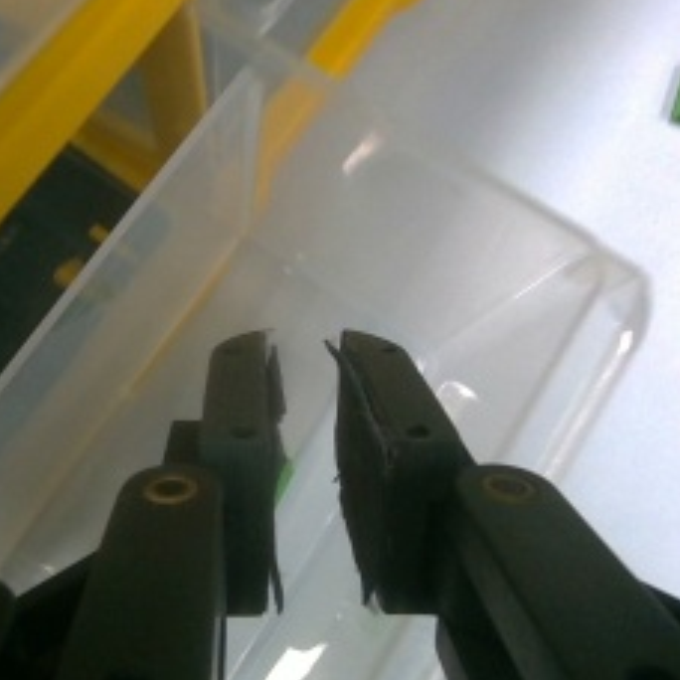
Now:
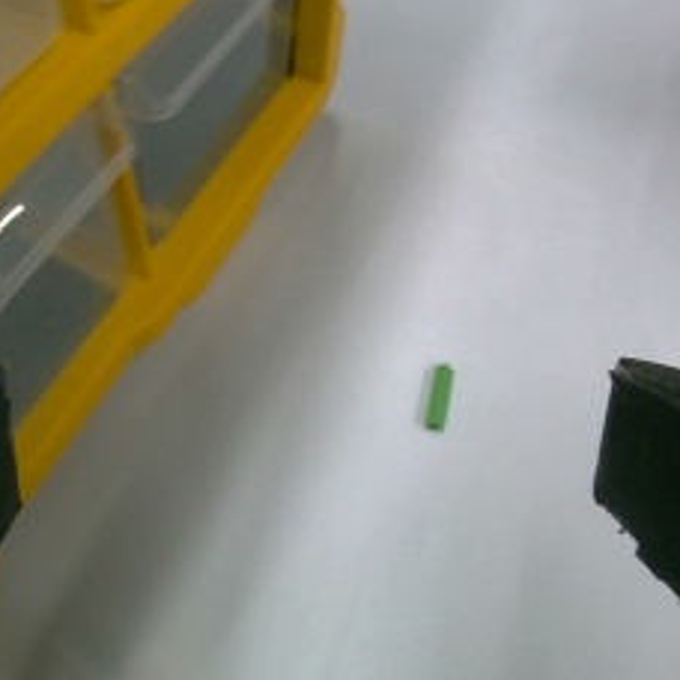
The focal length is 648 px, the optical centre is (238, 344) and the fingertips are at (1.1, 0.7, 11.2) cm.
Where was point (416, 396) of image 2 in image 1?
[663, 92]
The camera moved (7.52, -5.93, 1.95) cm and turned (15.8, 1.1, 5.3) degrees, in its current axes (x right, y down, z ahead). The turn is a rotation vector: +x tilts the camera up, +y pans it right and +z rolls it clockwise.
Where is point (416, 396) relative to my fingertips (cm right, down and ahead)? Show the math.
In image 1: (663, 92)
Lens distortion: small
With the camera's turn undone = (663, 92) rotated by (-15.8, -1.1, -5.3) degrees = (601, 250)
Shift in x = 601 - 416 = 185 px
Pixels from centre = 601 - 238 = 363 px
Depth = (focal length · move right - pixels from centre · move ahead) / shift = (648 · 7.52 - 363 · 1.95) / 185 = (4872.96 - 707.85) / 185 = 4165.11 / 185 = 22.5 cm
Right of the camera = (x - centre x) · depth / focal length = (416 - 238) · 22.5 / 648 = 6.2 cm
Down from the camera = (y - centre y) · depth / focal length = (396 - 344) · 22.5 / 648 = 1.8 cm
From the fingertips = (right, down, depth) - fingertips = (6.2, 1.8, 22.5) - (1.1, 0.7, 11.2) = (5.1, 1.1, 11.3) cm
Between the fingers? no
